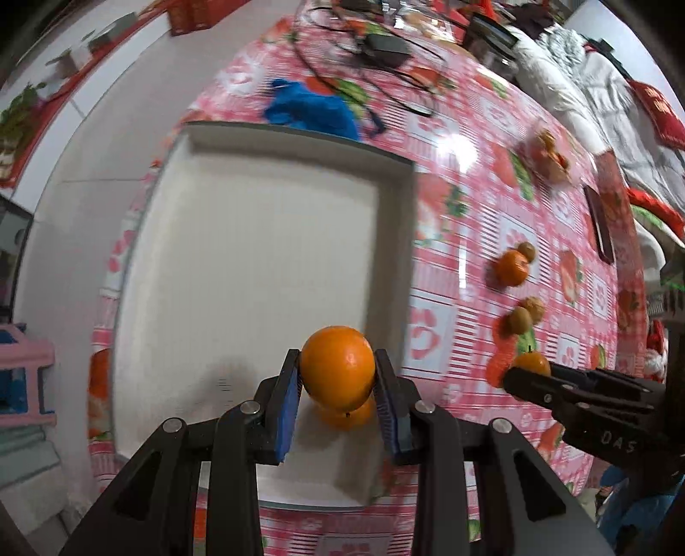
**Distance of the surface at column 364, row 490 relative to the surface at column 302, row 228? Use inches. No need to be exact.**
About 9in

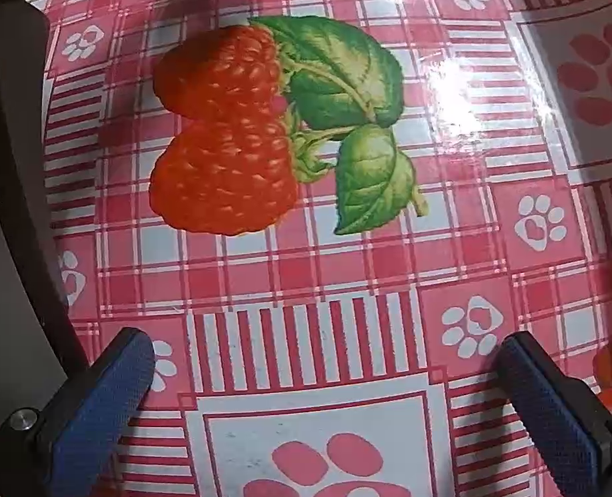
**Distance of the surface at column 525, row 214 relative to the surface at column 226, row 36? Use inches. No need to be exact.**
About 5in

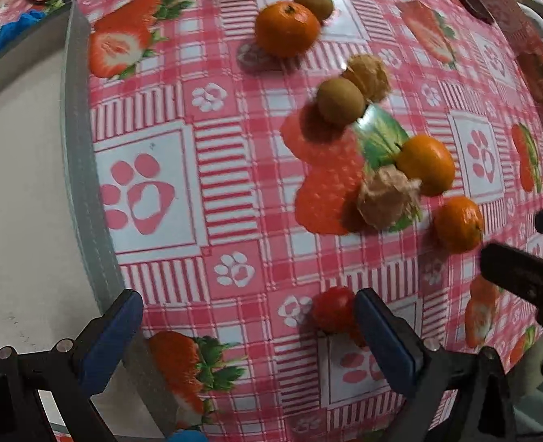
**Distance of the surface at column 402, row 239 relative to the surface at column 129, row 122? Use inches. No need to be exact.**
About 7in

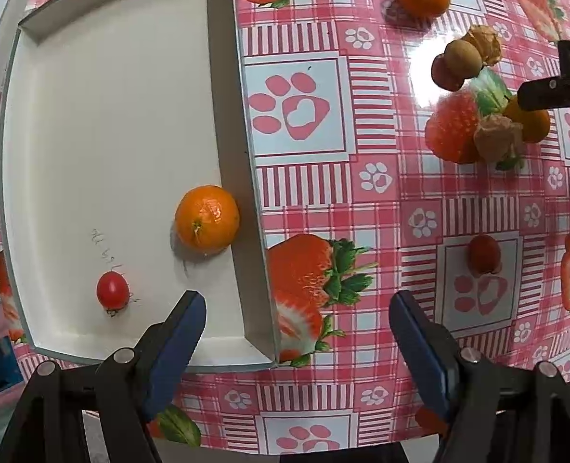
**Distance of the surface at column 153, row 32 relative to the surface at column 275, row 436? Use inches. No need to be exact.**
About 13in

